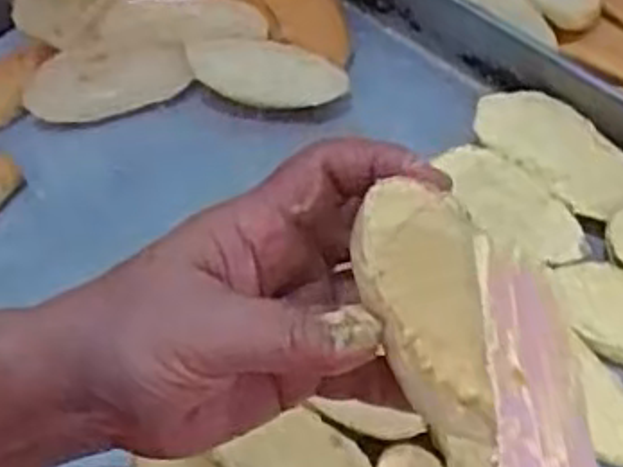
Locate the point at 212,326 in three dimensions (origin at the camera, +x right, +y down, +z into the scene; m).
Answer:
(-0.029, 0.028, 0.315)

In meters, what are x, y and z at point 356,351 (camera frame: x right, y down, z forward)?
(0.013, 0.035, 0.313)

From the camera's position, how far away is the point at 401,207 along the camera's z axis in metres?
0.301

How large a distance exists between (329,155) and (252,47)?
0.907 feet

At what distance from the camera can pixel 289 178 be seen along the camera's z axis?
12.90 inches

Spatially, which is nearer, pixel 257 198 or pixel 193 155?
pixel 257 198

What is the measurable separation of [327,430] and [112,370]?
0.555 ft

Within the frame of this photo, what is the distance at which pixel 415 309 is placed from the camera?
308 millimetres

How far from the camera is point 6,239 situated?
0.550m

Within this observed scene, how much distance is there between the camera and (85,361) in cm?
32.1

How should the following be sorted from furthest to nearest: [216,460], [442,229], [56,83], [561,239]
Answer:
[56,83] > [561,239] > [216,460] > [442,229]

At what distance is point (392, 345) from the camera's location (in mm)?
312

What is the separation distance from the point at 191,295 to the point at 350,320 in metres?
0.049

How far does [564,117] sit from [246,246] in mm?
262

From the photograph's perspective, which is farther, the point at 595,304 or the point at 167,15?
the point at 167,15

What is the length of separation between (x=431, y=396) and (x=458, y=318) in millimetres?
27

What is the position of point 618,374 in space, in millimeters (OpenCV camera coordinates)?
(142, 65, 487)

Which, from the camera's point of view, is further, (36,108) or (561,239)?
(36,108)

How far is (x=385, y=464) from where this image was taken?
46.3 cm

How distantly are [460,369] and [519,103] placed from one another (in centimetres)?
26.1

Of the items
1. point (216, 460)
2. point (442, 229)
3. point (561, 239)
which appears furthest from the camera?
point (561, 239)

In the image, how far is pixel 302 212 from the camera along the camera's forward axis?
13.06 inches

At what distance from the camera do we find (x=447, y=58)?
1.967 ft
